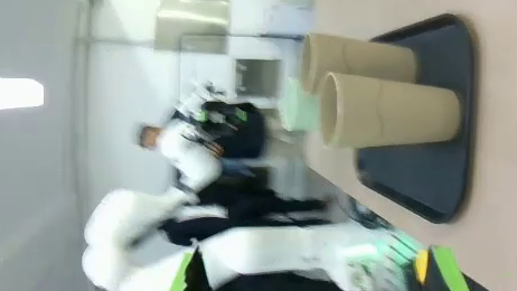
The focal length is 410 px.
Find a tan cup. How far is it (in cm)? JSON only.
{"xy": [366, 111], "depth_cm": 41.6}
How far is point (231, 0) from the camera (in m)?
4.075
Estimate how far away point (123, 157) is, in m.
3.981
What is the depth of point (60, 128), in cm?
329.0
